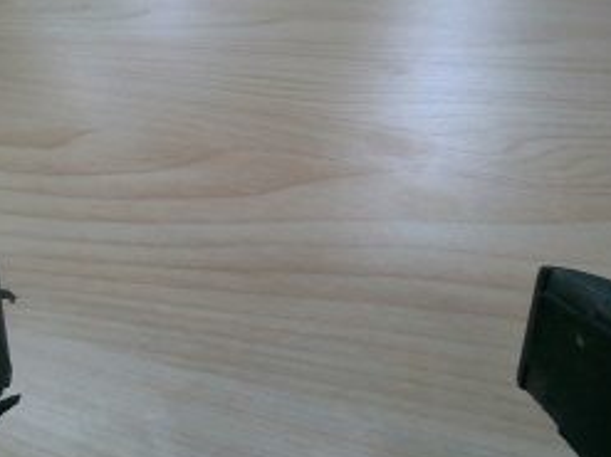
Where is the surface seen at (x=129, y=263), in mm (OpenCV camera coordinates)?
(-51, 10, 149)

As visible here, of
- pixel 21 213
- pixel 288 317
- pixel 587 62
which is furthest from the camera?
pixel 587 62

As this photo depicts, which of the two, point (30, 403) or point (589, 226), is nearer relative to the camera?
point (30, 403)

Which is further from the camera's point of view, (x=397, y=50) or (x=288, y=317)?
(x=397, y=50)

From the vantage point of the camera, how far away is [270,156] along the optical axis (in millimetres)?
183

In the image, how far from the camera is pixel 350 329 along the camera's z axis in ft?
0.451

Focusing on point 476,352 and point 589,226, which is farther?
point 589,226

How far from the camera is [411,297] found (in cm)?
14.5

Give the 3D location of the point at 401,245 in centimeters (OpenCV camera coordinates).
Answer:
(2.6, 0.5, 15.8)

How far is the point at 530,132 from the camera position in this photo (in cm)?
19.7

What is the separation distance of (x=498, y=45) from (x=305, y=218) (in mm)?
128

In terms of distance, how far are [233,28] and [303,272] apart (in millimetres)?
145

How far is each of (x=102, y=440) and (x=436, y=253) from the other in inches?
3.95

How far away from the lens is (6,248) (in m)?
0.150

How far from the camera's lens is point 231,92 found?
0.687 ft

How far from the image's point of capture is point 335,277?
149 millimetres

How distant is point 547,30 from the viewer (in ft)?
0.805

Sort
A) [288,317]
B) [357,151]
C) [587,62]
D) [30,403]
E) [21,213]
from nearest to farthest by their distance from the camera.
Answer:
[30,403] < [288,317] < [21,213] < [357,151] < [587,62]

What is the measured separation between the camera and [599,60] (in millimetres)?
229

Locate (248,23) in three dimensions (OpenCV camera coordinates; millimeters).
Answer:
(-27, -94, 248)

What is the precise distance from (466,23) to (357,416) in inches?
7.53

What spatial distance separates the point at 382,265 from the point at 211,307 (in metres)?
0.048

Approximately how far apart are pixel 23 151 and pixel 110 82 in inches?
1.97
